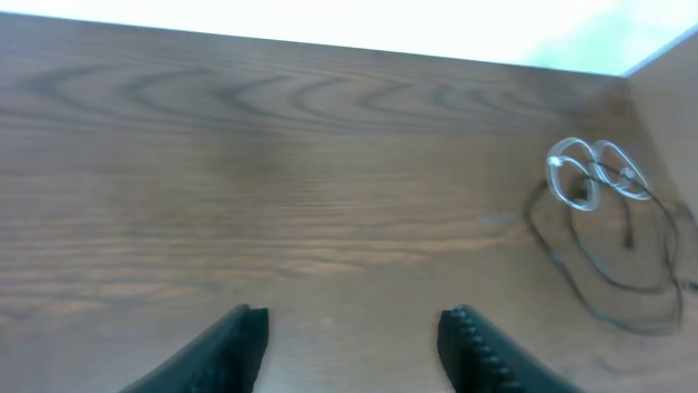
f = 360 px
<question>Which one is more distant from the lens: point (291, 137) or point (519, 81)?</question>
<answer>point (519, 81)</answer>
<question>depth from camera for point (573, 374)
In m, please. A rough figure will do.</question>
<answer>0.50 meters</answer>
<question>Estimate the camera's range to point (110, 16). In m, please. A rough figure will do.</question>
<answer>0.45 meters</answer>
<question>the depth at point (683, 165)? In m, please. A rough figure will do.</question>
<answer>0.74 meters</answer>
